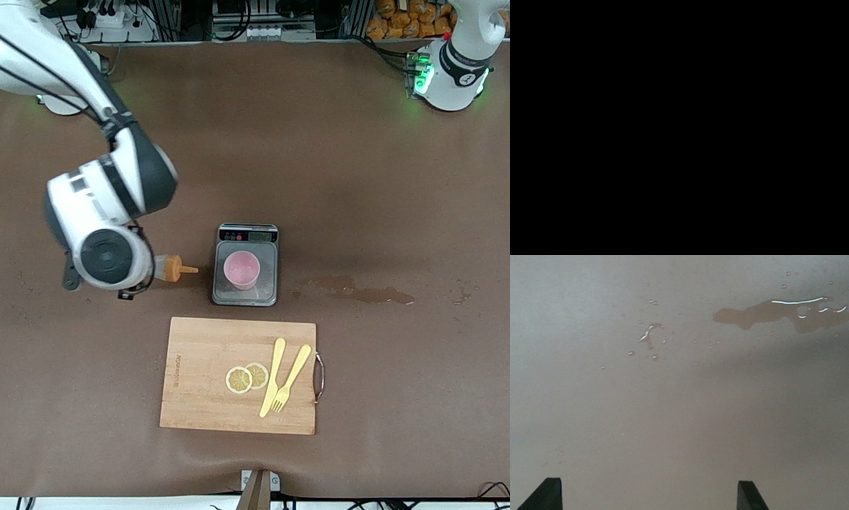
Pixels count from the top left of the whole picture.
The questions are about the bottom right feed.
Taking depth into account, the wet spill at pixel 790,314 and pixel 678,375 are 21.9 cm apart.
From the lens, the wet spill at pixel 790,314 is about 52.0 cm away.
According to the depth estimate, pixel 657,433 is 57.1 cm from the camera.
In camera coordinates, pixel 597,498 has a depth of 60.5 cm.
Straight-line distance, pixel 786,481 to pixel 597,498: 38.7 cm.
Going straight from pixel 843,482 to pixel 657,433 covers 39.4 cm.
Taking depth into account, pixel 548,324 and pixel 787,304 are 41.1 cm apart.
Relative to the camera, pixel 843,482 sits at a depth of 61.5 cm.
